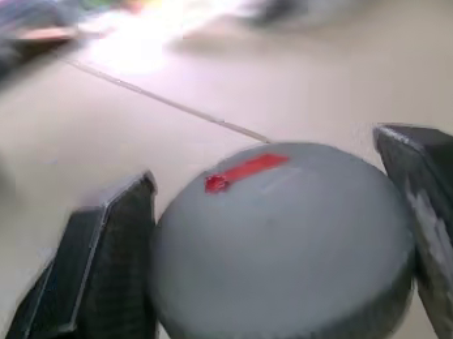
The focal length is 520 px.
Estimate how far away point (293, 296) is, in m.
0.074
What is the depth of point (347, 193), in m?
0.086
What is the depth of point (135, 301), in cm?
8.0
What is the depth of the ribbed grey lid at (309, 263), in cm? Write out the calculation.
Physical size ≈ 4.1 cm
Edge pixels: (152, 263), (411, 263)
Size in pixels = 411 - 152 = 259 px
Depth = focal length × physical size / size in pixels = 520 × 4.1 / 259 = 8.2 cm
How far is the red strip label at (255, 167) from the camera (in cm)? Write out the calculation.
Physical size ≈ 1.7 cm
Edge pixels: (205, 188), (284, 156)
Size in pixels = √((284 - 205)² + (188 - 156)²) = 85 px
Depth = focal length × physical size / size in pixels = 520 × 1.7 / 85 = 10.4 cm
